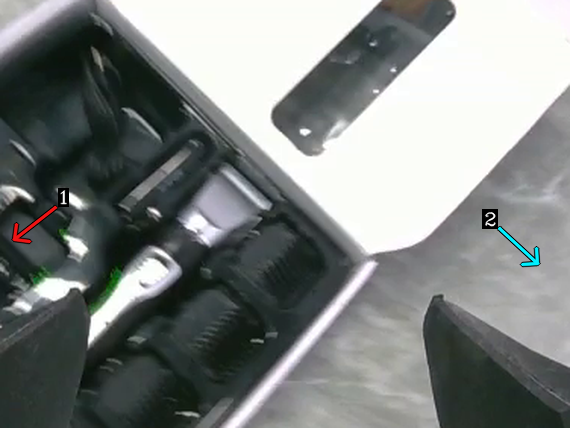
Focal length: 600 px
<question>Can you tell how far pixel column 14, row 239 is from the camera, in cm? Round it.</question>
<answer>35 cm.</answer>
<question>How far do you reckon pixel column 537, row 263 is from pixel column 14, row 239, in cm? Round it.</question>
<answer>40 cm.</answer>
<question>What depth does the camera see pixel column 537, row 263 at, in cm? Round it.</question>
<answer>50 cm.</answer>
